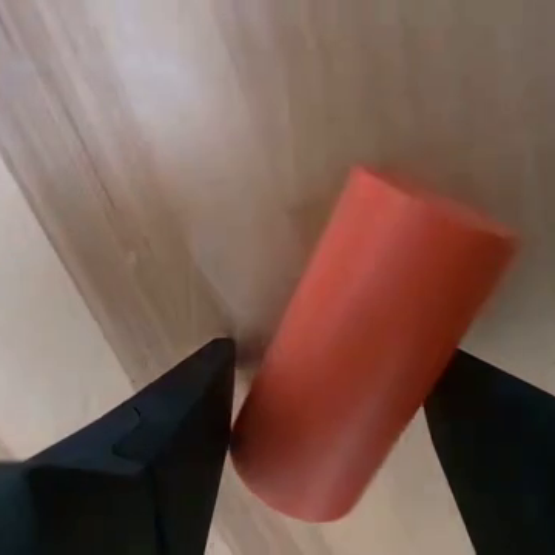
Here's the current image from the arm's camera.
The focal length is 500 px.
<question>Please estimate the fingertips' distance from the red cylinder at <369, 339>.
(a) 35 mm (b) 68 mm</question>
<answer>a</answer>
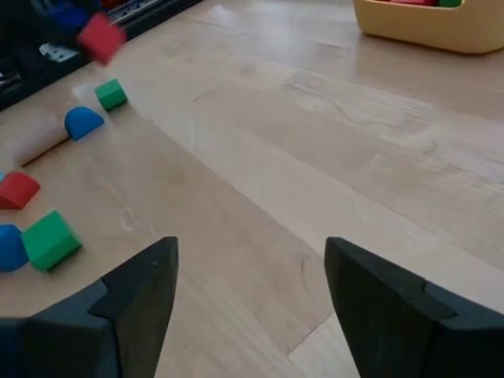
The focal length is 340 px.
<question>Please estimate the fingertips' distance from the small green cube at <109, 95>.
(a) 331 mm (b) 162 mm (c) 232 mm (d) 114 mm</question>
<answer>a</answer>
